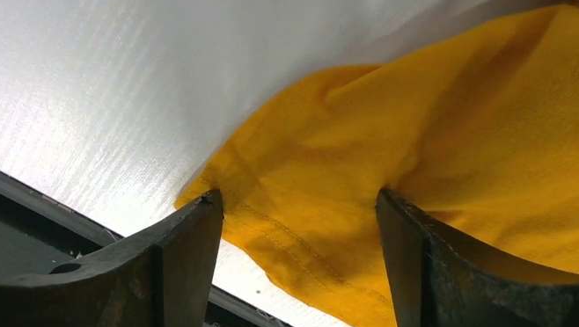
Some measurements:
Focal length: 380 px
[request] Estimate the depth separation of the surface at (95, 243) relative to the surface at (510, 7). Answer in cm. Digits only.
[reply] 5.2
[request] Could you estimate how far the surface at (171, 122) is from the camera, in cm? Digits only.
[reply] 14.0
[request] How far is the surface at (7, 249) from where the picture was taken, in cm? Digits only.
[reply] 16.9
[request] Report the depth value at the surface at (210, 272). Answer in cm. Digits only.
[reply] 13.4
